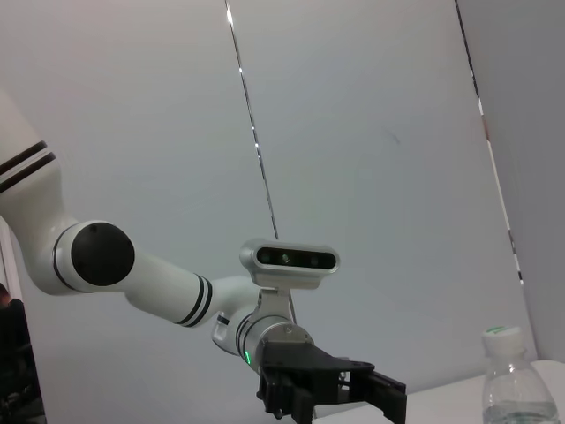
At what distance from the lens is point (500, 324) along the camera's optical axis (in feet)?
3.03

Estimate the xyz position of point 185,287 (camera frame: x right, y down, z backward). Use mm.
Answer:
(-105, 76, -547)

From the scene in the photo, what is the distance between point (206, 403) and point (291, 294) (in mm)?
216

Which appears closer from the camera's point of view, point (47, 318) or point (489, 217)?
point (47, 318)

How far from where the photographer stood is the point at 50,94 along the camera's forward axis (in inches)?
32.60

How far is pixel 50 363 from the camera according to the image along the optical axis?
32.05 inches

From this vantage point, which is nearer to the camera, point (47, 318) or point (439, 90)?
point (47, 318)

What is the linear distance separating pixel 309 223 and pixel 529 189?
35.6 cm

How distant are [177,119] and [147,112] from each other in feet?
0.15

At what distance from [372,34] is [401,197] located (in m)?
0.28

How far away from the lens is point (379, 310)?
89.7cm

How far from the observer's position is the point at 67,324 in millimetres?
820

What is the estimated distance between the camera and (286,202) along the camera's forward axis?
0.88 metres

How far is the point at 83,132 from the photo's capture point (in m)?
0.83

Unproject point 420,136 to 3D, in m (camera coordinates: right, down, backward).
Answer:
(0.227, -0.132, -0.922)

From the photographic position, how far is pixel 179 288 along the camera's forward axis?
1.780ft

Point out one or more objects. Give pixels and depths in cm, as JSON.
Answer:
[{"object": "bottle", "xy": [515, 385], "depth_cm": 44.3}, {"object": "grey wall", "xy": [353, 132], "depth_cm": 90.6}]
